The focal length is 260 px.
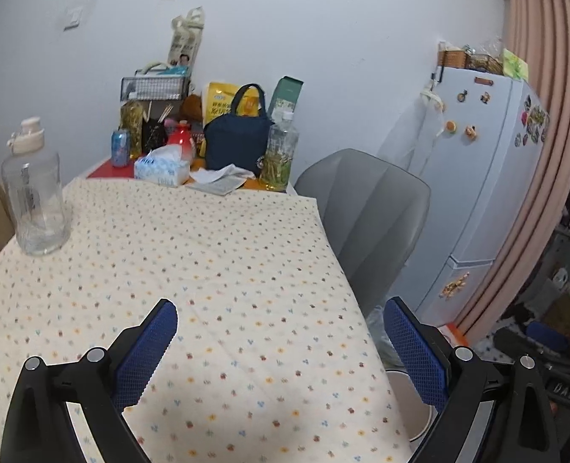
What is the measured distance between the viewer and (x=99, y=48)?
690 millimetres

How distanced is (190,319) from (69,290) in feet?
0.648

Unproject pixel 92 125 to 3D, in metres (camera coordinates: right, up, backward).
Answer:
(-0.857, 0.473, -0.859)

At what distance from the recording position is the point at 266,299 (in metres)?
0.383

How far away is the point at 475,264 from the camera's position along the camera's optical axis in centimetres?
103.0

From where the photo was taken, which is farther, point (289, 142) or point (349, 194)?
point (349, 194)

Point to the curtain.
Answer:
(546, 147)

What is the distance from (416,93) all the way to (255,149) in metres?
0.946

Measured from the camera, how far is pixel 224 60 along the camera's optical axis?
0.875 metres

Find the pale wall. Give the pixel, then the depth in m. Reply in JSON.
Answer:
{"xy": [322, 33], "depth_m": 0.876}

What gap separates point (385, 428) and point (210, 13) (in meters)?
1.299

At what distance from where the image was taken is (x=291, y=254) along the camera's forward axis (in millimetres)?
496

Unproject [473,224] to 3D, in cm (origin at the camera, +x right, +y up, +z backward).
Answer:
(79.5, 2.5, -88.8)

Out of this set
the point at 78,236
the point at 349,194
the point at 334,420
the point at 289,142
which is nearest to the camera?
the point at 334,420

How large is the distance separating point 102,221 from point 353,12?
1.244 m

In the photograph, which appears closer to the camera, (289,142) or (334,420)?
(334,420)

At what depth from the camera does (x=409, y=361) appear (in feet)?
0.273

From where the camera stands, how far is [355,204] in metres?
0.843

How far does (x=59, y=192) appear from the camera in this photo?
0.327 metres
